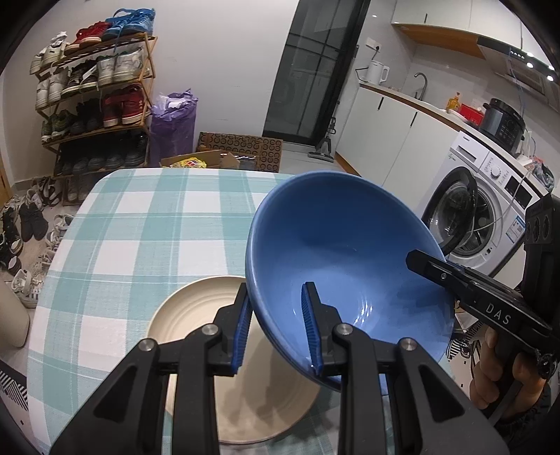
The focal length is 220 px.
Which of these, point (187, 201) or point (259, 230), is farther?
point (187, 201)

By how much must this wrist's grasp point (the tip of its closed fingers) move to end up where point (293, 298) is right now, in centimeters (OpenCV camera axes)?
(1.2, 1.7, 3.3)

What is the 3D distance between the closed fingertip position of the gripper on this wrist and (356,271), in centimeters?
10.0

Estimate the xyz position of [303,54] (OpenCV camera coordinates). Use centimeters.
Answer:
(21.6, -150.3, 134.1)

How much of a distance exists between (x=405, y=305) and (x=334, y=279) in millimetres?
73

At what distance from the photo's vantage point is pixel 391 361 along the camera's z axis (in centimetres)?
6.3

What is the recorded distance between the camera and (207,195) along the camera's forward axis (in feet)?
1.47

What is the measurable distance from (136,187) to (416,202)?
145.3cm

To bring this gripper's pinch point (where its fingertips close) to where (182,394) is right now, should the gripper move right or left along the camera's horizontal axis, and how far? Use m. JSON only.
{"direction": "left", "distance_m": 0.027}

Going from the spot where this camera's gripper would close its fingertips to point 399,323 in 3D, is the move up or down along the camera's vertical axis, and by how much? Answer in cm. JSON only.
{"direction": "down", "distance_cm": 4.5}

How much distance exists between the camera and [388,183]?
142.8 cm

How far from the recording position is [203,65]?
0.80 metres

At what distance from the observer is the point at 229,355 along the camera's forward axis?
68mm

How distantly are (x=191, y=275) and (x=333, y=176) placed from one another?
242 mm

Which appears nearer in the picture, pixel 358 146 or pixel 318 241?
pixel 318 241

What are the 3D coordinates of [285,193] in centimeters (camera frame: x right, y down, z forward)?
(0.5, -2.8, 14.9)

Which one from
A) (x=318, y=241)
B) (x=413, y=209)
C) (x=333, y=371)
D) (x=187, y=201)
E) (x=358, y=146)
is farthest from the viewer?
(x=358, y=146)

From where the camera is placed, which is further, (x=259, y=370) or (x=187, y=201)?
(x=187, y=201)

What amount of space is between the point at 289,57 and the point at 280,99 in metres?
0.41

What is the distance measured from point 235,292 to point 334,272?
5.25 inches

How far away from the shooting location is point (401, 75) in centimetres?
148.6

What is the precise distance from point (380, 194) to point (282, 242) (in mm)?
103

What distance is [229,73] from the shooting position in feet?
2.85

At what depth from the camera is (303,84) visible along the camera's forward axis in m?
1.56

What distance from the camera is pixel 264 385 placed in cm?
19.7

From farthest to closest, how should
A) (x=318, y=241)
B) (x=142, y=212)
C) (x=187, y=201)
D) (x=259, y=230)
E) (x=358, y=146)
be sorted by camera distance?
(x=358, y=146) > (x=187, y=201) > (x=142, y=212) > (x=318, y=241) > (x=259, y=230)

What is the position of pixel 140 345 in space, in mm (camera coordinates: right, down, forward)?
(-53, 44, 62)
